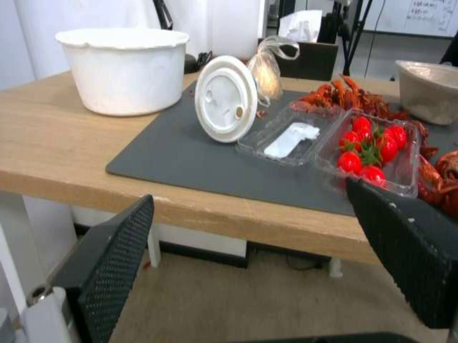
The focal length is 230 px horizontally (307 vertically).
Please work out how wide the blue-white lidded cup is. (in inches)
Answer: 3.5 inches.
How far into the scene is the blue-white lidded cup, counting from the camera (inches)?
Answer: 12.5 inches.
